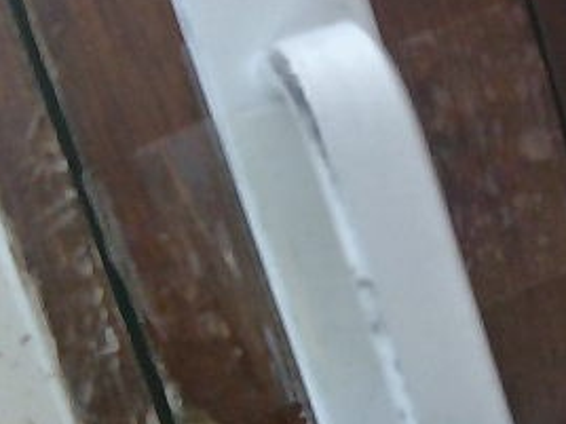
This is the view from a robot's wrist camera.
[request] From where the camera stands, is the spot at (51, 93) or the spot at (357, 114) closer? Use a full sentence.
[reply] Between the spot at (51, 93) and the spot at (357, 114), the one more in the foreground is the spot at (357, 114).
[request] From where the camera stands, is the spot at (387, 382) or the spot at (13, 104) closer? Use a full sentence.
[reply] Between the spot at (387, 382) and the spot at (13, 104), the one more in the foreground is the spot at (387, 382).
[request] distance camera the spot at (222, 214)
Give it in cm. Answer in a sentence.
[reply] The distance from the camera to the spot at (222, 214) comes out to 15.9 cm.
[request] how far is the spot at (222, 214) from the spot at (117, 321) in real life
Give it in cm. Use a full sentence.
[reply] The distance separating the spot at (117, 321) and the spot at (222, 214) is roughly 2.4 cm.
